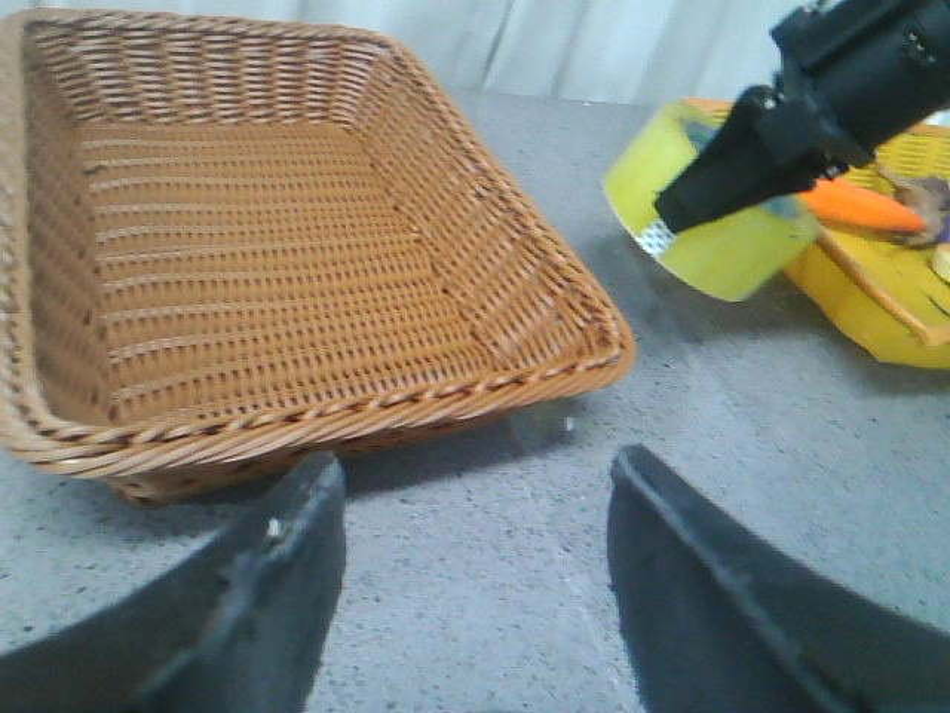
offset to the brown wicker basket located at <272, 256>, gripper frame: 10.4 cm left, then 3.0 cm down, then 28.4 cm forward.
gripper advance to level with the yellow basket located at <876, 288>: 30.3 cm.
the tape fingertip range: 30.2 cm.
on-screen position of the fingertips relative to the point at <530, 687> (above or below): Above.
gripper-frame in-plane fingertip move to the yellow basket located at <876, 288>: 23.4 cm right, then 5.6 cm down.
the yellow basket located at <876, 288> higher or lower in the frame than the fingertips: Higher.
